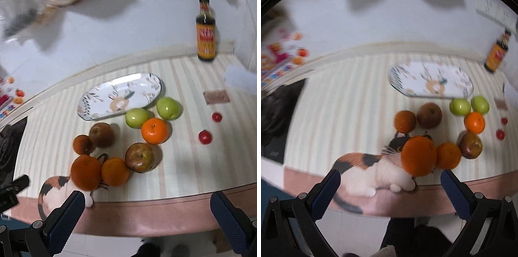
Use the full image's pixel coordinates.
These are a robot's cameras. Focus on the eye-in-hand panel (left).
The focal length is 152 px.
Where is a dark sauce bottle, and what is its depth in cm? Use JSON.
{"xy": [206, 35], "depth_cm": 34.7}
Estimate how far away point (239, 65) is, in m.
0.417
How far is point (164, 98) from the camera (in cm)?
35.7
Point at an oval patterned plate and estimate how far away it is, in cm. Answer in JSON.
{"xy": [120, 96], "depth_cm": 45.0}
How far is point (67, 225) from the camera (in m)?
0.081
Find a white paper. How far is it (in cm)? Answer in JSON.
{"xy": [245, 81], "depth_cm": 36.3}
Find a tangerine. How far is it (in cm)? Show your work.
Location: (154, 131)
Opposite edges: (142, 125), (169, 137)
Apparent size = sqrt((169 - 142)^2 + (137 - 125)^2) = 30 px
Physical size ≈ 6.8 cm
Depth = focal length * physical size / apparent size = 152 * 6.8 / 30 = 34.5 cm
